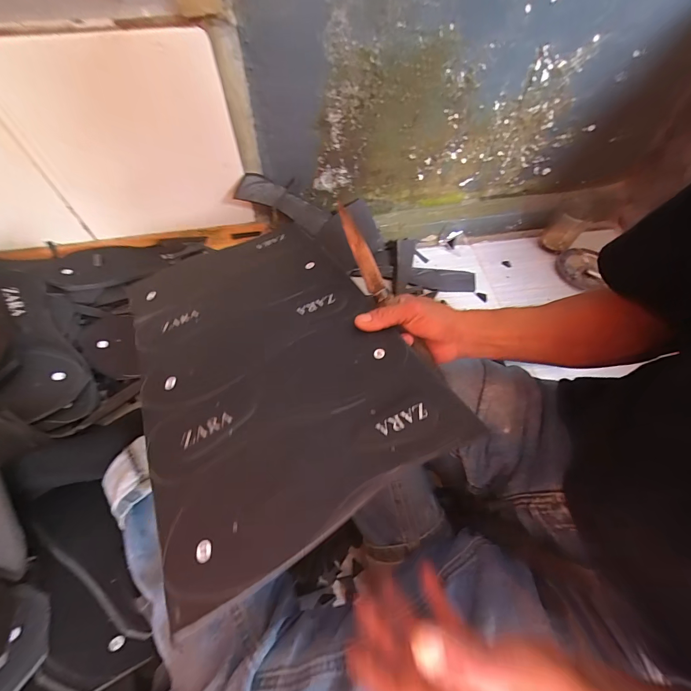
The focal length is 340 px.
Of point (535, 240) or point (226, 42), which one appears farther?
point (535, 240)

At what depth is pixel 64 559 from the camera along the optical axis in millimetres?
378

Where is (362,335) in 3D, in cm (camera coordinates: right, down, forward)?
(1.8, -1.1, 35.8)

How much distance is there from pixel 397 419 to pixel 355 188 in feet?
1.74

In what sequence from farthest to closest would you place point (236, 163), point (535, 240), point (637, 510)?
point (535, 240), point (236, 163), point (637, 510)

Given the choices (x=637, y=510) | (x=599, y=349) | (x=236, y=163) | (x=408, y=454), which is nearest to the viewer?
(x=408, y=454)

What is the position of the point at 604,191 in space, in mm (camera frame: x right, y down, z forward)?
(584, -348, 768)

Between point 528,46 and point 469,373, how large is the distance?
51.0cm

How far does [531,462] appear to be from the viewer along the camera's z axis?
0.37 meters

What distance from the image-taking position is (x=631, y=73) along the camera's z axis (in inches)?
22.81

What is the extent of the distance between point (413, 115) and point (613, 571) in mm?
656

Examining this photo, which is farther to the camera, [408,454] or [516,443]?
[516,443]

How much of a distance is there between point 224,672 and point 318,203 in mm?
684

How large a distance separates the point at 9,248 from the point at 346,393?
0.73m

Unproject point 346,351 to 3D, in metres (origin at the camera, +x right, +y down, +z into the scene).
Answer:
(0.001, 0.006, 0.346)

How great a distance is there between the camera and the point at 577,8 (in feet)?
1.59

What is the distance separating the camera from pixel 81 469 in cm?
40.2

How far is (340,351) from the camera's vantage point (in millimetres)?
346

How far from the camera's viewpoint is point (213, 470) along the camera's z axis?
11.11 inches

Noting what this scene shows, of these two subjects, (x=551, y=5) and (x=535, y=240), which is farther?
(x=535, y=240)

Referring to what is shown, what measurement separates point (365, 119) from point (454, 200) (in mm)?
275

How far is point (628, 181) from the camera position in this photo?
742mm

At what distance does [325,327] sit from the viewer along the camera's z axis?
0.37m
